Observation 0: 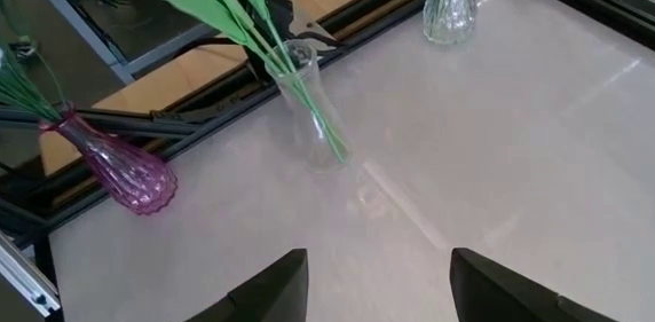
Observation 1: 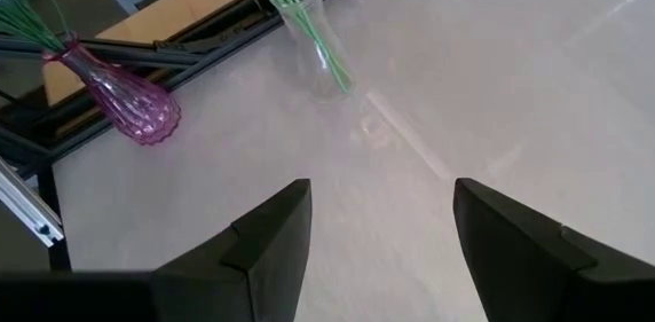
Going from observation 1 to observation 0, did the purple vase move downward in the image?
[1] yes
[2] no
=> [1]
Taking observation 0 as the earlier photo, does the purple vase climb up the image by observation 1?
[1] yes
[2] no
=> [1]
